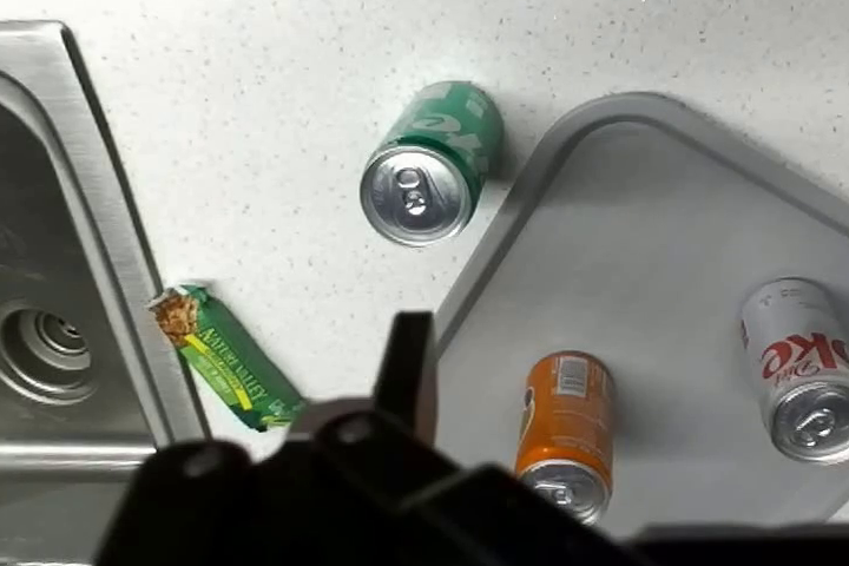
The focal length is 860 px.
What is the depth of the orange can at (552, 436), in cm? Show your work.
Physical span ≈ 5.6 cm
Opposite edges: (520, 435), (612, 438)
Span in the image = sqrt((612 - 520)^2 + (438 - 435)^2) = 92 px
Depth = focal length * physical span / span in the image = 860 * 5.6 / 92 = 52.3 cm
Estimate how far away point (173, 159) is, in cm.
53.3
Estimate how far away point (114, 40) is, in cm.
50.2
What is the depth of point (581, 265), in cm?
53.8
